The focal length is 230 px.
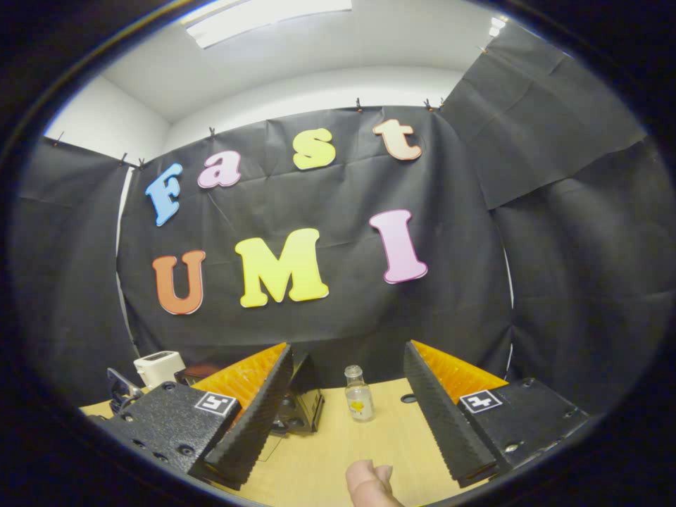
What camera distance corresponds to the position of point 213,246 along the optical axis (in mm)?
865

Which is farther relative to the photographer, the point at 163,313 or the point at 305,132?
the point at 305,132

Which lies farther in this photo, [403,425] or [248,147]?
[248,147]

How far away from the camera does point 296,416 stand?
0.36m

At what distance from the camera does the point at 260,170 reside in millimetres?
933

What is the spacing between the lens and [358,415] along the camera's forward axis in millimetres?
415

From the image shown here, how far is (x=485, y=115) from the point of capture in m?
0.65

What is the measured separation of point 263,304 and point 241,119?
4.100 feet

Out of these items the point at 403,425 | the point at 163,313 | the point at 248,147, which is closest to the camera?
the point at 403,425

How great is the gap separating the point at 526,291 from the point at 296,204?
1.00m

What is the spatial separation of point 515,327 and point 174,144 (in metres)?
2.19

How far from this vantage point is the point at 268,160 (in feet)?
3.08

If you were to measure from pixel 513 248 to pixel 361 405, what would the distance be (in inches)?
32.19

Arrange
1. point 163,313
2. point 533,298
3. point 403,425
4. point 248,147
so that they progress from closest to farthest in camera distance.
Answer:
point 403,425 < point 533,298 < point 163,313 < point 248,147

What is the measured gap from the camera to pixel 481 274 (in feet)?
2.55

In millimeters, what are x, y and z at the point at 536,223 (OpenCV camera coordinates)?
(695, -126, 566)

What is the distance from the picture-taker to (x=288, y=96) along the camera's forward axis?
1.18 metres

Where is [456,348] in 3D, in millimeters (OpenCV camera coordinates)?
(471, 429, 741)

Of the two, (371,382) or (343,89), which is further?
(343,89)

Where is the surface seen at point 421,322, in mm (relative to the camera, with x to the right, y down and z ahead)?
(314, 293, 779)

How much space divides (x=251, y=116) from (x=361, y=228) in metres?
1.10

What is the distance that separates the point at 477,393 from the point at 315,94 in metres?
1.70

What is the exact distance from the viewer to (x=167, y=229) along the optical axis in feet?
2.75
